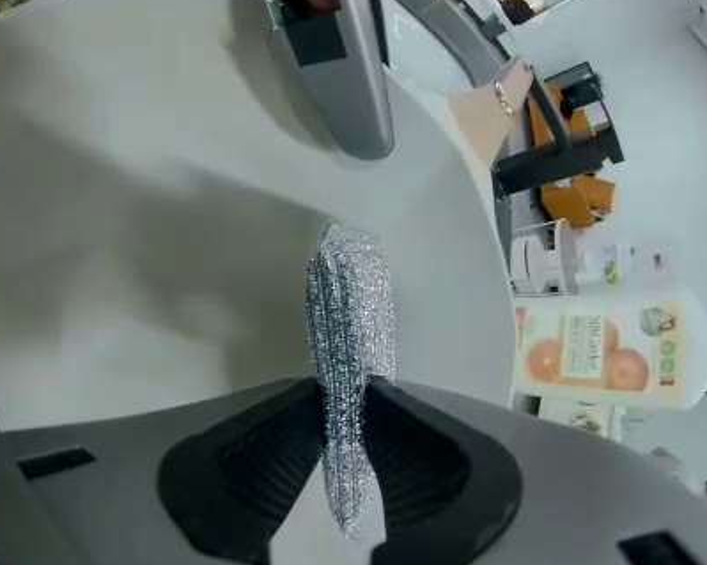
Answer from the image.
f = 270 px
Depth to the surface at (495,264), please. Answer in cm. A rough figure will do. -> About 15 cm
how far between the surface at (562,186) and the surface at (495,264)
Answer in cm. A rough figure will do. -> About 267 cm
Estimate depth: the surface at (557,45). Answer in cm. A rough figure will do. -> About 206 cm
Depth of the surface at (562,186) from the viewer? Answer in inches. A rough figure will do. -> About 77 in
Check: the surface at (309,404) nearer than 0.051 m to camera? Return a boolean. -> False
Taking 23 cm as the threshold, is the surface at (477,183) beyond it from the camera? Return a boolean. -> False
